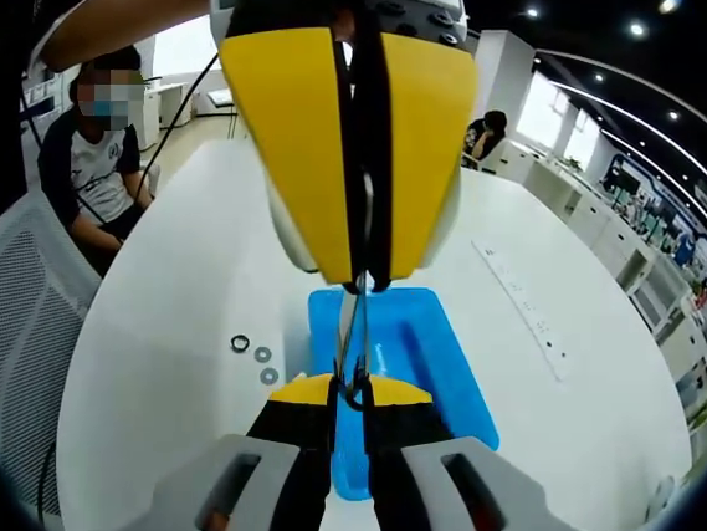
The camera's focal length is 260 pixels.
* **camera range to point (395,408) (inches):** 3
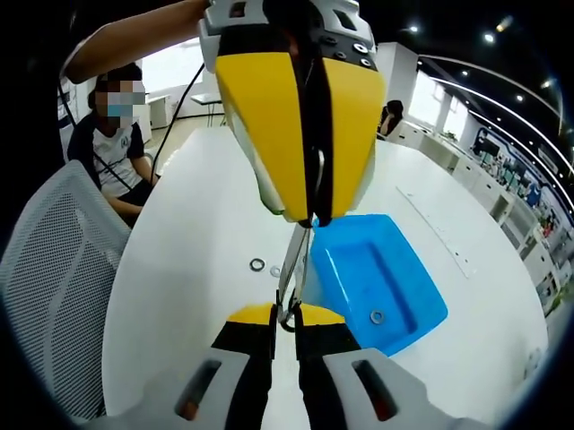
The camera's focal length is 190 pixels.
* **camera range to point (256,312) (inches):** 3
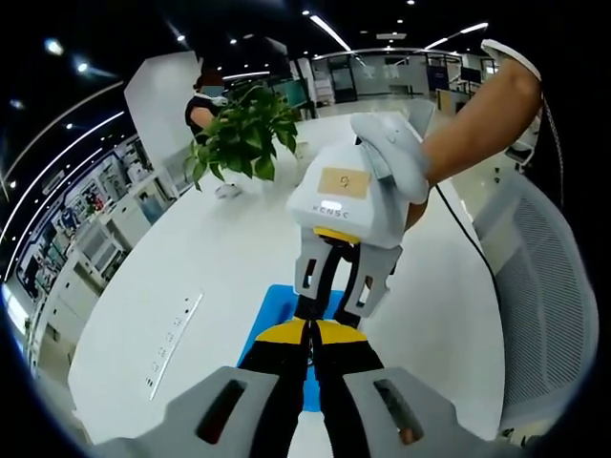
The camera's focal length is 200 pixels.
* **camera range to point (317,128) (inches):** 48
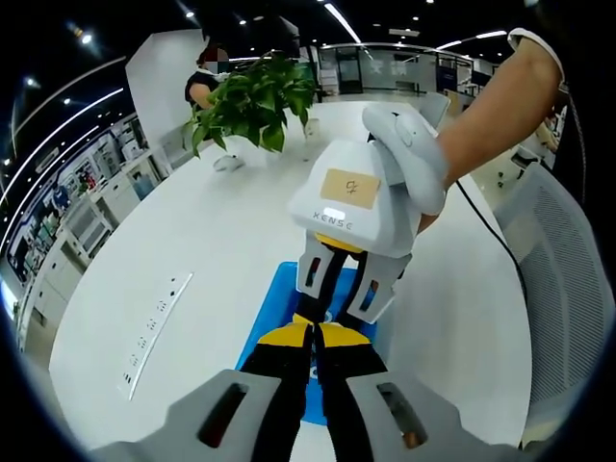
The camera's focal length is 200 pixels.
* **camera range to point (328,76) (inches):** 200
